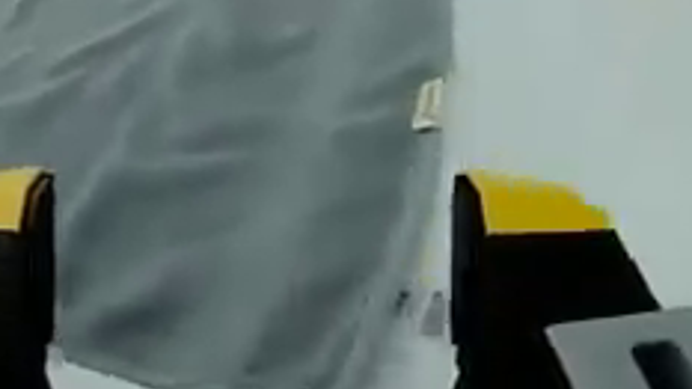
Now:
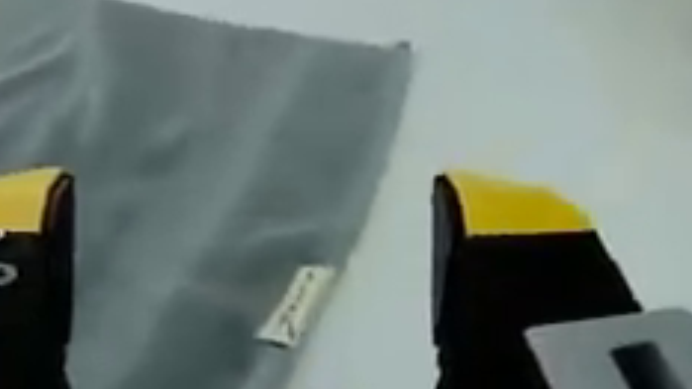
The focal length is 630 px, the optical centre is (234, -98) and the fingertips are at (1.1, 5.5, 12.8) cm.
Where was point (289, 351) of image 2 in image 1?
[438, 131]
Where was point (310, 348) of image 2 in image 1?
[451, 124]
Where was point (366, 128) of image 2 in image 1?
out of view
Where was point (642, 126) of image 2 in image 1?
out of view
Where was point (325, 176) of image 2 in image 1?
[418, 26]
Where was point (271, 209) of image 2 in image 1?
[386, 56]
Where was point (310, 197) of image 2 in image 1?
[411, 41]
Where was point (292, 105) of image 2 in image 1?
out of view
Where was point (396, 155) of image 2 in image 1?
[461, 6]
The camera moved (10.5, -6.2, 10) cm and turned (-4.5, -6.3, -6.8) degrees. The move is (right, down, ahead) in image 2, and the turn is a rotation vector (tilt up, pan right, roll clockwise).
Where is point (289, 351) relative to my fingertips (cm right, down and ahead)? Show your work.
In image 1: (438, 131)
Lens distortion: too large to triangulate
Depth ≈ 19.8 cm
Right of the camera ≈ 2.1 cm
Down from the camera ≈ 17.5 cm
From the fingertips = (right, down, depth) − fingertips = (2.1, 17.5, 19.8) − (1.1, 5.5, 12.8) = (1.0, 12.0, 7.0) cm
Between the fingers? no
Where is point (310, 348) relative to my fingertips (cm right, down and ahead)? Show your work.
In image 1: (451, 124)
Lens distortion: too large to triangulate
Depth ≈ 19.7 cm
Right of the camera ≈ 2.9 cm
Down from the camera ≈ 17.3 cm
From the fingertips = (right, down, depth) − fingertips = (2.9, 17.3, 19.7) − (1.1, 5.5, 12.8) = (1.8, 11.8, 6.9) cm
Between the fingers? no
